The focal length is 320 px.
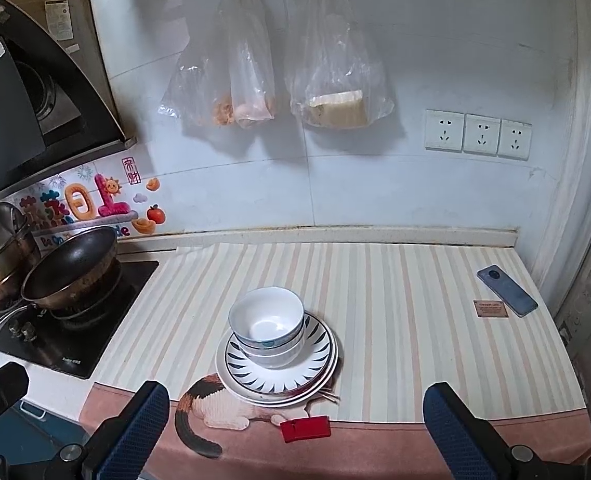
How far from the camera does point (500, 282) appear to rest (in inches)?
24.72

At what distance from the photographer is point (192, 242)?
0.898 meters

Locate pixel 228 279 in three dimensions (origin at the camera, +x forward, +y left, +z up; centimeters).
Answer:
(76.6, 16.2, -9.2)

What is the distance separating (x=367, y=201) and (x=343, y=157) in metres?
0.126

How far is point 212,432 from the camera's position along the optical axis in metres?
0.437

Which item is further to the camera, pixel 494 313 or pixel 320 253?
pixel 320 253

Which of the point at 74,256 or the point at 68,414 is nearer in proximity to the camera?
the point at 68,414

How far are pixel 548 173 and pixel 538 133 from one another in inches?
4.51

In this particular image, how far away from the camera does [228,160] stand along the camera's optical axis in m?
0.755

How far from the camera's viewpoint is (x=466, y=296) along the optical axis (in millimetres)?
617

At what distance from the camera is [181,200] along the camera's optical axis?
32.98 inches

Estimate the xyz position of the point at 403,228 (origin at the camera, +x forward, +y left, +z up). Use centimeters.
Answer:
(78.5, -27.2, 3.6)

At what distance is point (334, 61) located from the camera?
519 mm

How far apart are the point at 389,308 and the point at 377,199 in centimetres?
27.4

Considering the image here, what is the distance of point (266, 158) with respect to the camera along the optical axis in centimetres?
74.2

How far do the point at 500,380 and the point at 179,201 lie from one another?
861 millimetres

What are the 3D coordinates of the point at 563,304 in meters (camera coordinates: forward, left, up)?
(0.598, -0.687, -0.130)

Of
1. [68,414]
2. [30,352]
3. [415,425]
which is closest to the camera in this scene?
[415,425]

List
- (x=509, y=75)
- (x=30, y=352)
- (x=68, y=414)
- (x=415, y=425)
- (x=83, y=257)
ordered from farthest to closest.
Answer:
(x=83, y=257) → (x=30, y=352) → (x=509, y=75) → (x=68, y=414) → (x=415, y=425)

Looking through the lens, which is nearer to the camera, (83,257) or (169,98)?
(169,98)

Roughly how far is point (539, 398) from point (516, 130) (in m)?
0.571

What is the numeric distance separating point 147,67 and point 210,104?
21.9 cm

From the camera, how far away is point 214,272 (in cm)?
79.6
